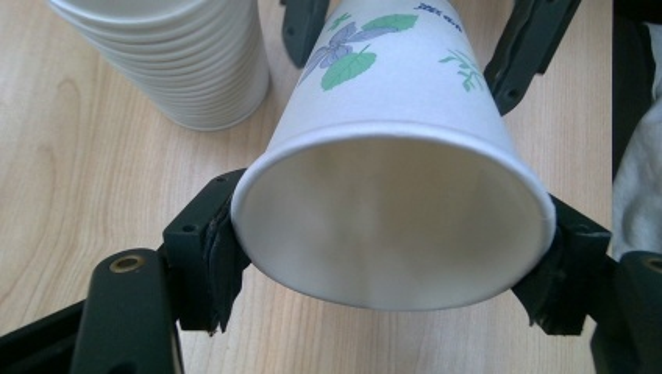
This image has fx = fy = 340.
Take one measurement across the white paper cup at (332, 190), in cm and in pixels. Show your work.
True size ~ 6.3 cm
Edge pixels: (239, 237), (495, 110)
Apparent size = sqrt((495 - 239)**2 + (237 - 110)**2) = 286 px
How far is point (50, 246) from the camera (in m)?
0.19
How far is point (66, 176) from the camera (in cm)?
19.2
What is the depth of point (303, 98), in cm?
7.3
